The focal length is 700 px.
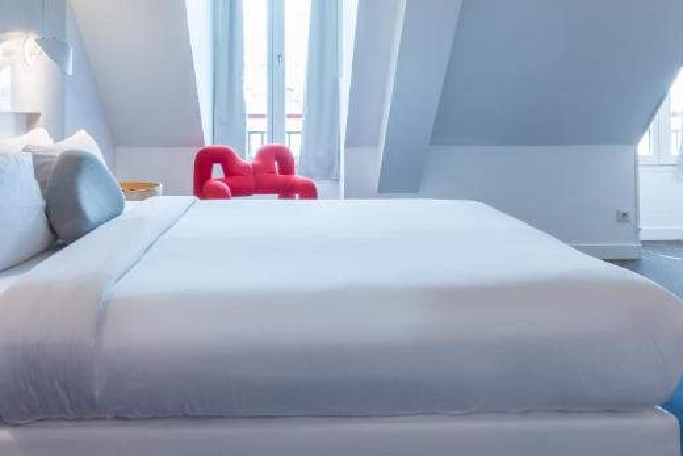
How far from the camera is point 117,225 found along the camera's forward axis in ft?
7.76

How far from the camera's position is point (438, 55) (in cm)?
413

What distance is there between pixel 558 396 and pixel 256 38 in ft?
15.5

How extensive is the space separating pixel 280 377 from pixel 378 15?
318 centimetres

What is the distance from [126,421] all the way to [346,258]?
0.77 metres

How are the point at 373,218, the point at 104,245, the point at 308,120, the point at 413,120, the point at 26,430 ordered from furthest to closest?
the point at 308,120
the point at 413,120
the point at 373,218
the point at 104,245
the point at 26,430

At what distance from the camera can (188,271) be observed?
6.31 ft

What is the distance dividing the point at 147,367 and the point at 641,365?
113 cm

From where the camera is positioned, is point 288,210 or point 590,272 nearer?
point 590,272

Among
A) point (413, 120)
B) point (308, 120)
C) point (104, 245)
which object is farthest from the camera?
point (308, 120)

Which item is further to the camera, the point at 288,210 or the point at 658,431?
the point at 288,210

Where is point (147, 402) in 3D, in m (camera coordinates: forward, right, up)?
(1.62, -0.45, -0.39)

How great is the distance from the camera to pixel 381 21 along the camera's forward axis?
437 centimetres

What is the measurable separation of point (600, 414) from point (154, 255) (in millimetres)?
1286

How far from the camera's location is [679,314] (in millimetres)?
1787

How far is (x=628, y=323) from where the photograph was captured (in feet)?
5.71

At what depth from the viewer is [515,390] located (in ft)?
5.62

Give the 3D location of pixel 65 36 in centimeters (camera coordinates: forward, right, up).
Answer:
(388, -161, 111)

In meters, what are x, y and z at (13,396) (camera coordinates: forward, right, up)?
(1.57, -0.74, -0.38)

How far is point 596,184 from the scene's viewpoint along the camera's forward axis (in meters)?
5.39

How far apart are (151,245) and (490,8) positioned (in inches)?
110

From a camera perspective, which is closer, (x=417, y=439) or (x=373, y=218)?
(x=417, y=439)

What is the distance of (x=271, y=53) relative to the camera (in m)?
5.86
